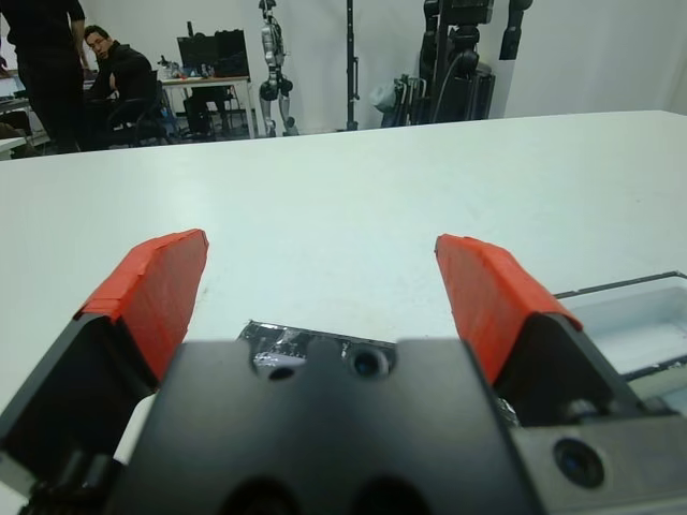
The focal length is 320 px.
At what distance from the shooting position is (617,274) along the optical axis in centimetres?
21.7

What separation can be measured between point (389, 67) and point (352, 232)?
261.3cm

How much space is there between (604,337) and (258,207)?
29.0cm

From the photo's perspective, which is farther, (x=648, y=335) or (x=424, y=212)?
(x=424, y=212)

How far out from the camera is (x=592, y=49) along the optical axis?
4.983 ft

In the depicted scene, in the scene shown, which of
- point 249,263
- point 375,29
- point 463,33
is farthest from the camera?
point 375,29

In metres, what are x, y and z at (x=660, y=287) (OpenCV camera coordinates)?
(0.183, 0.009, 0.170)

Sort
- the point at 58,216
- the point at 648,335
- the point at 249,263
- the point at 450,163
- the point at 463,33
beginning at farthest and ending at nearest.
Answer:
the point at 463,33
the point at 450,163
the point at 58,216
the point at 249,263
the point at 648,335

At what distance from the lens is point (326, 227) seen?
0.291m

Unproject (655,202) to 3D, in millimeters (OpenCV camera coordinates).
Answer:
(337, -68, 318)

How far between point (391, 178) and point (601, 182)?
9.44 inches

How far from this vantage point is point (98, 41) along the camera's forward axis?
1.925 metres

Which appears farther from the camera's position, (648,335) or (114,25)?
(114,25)

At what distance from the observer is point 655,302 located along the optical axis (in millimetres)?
169

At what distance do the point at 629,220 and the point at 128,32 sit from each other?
149.66 inches

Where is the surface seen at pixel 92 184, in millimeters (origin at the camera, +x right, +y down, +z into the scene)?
(-300, -112, 419)

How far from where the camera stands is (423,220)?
0.980 ft

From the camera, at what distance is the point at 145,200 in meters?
0.363

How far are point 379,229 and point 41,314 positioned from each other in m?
0.251

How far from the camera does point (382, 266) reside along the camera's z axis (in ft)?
0.773

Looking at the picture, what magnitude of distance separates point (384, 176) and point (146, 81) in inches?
92.04

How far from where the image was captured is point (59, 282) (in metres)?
0.229
